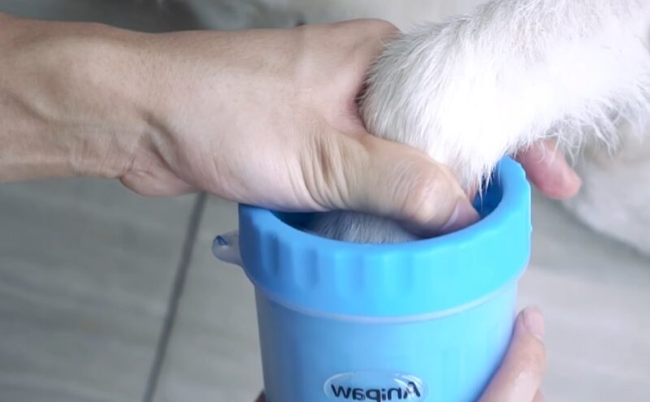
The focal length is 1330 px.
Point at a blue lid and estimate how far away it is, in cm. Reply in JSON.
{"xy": [392, 265], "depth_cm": 43.3}
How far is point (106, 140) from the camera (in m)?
0.512
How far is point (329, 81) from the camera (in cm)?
47.9
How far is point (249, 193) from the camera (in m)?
0.476
